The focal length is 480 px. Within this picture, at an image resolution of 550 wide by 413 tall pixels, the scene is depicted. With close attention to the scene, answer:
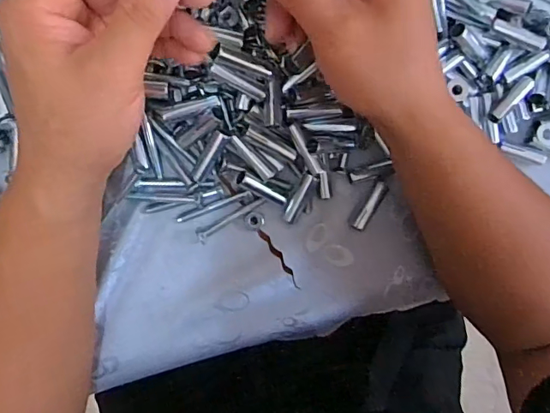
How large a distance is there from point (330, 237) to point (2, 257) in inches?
8.34

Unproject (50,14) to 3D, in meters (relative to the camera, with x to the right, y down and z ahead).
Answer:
(-0.100, -0.085, 0.216)

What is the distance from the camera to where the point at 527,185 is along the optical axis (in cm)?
30.9

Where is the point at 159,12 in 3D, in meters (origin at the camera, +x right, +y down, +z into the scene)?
(-0.054, -0.092, 0.228)

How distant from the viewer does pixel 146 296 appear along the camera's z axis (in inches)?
13.53

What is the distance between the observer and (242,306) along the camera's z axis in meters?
0.355

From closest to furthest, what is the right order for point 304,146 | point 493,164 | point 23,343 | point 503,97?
point 23,343, point 493,164, point 304,146, point 503,97

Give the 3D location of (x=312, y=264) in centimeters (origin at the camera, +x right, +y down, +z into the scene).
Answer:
(2.8, 4.3, 35.9)

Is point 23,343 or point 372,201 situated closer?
point 23,343

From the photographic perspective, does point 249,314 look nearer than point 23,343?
No

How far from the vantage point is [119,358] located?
34.5 cm

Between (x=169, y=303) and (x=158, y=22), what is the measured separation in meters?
0.196

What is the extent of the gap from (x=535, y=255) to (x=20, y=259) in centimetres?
30.0

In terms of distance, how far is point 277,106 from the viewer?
1.064ft

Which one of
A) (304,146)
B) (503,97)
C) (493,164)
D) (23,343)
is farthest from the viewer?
(503,97)

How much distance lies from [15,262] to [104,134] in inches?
3.37

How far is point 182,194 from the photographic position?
337 mm

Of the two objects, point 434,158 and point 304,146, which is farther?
point 304,146

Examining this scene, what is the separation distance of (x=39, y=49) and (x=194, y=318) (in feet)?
0.677

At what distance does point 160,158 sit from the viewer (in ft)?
1.110

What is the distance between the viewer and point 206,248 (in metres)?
0.349

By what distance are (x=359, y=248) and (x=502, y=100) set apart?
154 millimetres

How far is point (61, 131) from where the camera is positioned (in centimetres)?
22.6
